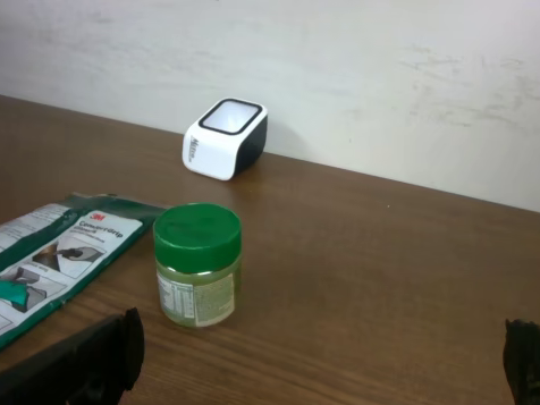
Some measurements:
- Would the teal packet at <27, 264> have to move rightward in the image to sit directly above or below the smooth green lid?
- yes
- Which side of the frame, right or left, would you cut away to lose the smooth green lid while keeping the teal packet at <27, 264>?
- right
